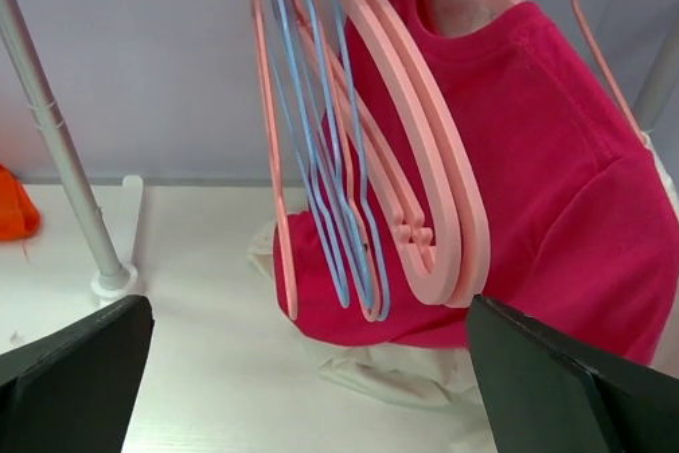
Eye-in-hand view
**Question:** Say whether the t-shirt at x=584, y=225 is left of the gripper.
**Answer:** No

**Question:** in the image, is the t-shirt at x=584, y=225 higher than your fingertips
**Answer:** Yes

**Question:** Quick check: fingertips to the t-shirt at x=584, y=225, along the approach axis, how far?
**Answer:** 11.4 cm

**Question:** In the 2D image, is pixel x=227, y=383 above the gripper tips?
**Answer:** No

